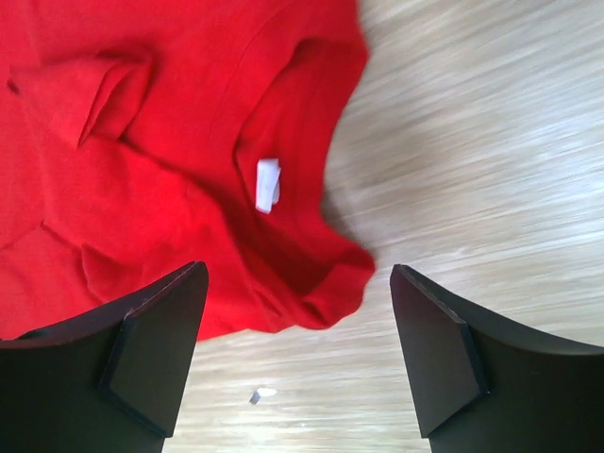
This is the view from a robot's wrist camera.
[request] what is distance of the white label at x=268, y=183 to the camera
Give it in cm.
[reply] approximately 20.6 centimeters
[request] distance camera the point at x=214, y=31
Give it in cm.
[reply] approximately 20.1 centimeters
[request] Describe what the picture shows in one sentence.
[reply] A crumpled red cloth with a small white tag lies on a light wood-grained surface, with two dark gripper fingers at the bottom of the view.
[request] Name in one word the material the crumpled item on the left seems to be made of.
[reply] Fabric
